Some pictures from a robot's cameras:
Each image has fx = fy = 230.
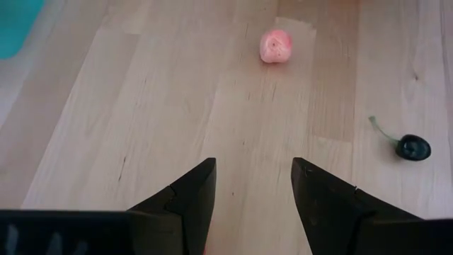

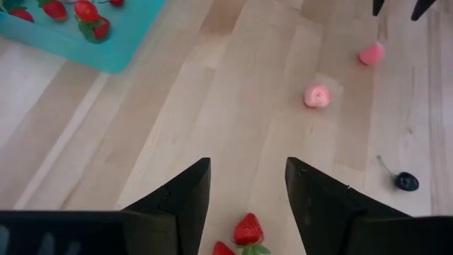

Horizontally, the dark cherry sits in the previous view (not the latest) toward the right.
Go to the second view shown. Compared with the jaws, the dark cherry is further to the right in the image.
